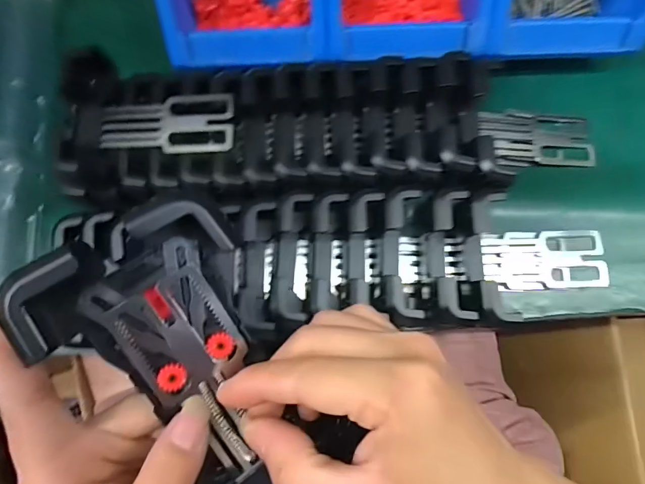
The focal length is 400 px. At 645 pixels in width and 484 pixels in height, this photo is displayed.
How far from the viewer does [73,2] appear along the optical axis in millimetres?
366

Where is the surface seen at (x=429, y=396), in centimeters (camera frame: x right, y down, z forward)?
(3.5, 5.1, 13.1)

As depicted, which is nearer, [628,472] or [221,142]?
[221,142]

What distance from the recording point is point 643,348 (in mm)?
731

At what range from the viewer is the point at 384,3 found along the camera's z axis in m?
0.34

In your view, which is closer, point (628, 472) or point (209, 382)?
point (209, 382)

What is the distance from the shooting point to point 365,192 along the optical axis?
275mm

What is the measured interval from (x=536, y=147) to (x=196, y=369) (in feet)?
0.98

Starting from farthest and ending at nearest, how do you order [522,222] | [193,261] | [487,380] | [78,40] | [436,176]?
[487,380] → [78,40] → [522,222] → [436,176] → [193,261]

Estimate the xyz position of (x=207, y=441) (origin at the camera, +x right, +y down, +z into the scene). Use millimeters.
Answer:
(-50, 88, 175)

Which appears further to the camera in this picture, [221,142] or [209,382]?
[221,142]

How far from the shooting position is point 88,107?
29.6 cm

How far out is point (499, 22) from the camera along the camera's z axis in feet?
0.97

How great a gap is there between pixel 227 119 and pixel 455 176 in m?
0.17

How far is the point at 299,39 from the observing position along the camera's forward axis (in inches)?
11.89

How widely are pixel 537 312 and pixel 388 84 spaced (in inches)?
8.04

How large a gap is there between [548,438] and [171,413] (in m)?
0.40

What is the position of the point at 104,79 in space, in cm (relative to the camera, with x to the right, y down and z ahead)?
(-16.6, -12.3, 30.3)

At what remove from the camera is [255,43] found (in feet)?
1.01

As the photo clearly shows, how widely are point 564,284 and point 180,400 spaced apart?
0.28m

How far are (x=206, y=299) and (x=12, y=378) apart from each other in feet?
0.24

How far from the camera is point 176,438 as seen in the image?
167 millimetres

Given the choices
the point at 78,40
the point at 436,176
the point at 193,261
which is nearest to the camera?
the point at 193,261
